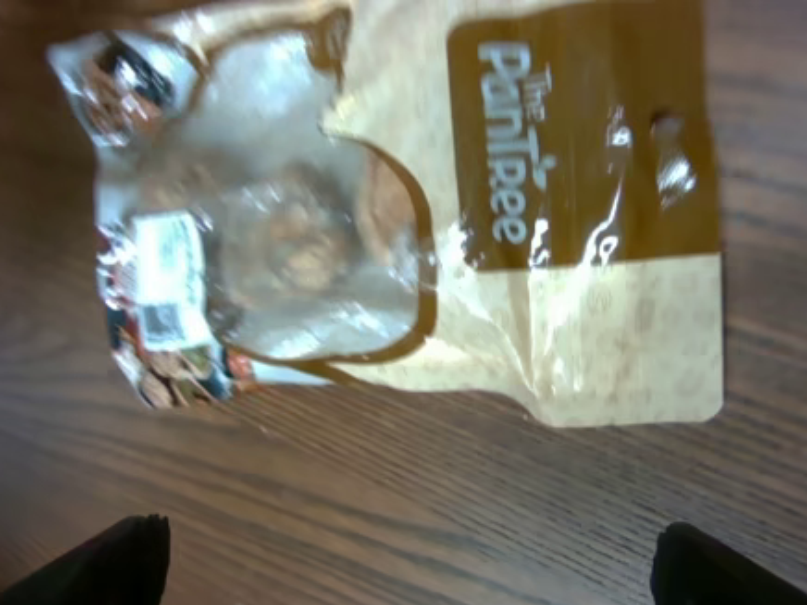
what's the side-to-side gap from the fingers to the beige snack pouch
left by 0.2 cm
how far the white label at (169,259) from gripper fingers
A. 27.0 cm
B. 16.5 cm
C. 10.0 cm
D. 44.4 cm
B
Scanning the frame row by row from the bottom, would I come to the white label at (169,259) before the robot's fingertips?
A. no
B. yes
A
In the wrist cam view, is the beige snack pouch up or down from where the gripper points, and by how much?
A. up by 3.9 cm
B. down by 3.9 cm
A
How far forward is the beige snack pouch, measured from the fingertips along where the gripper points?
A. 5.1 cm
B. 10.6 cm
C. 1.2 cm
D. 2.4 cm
B
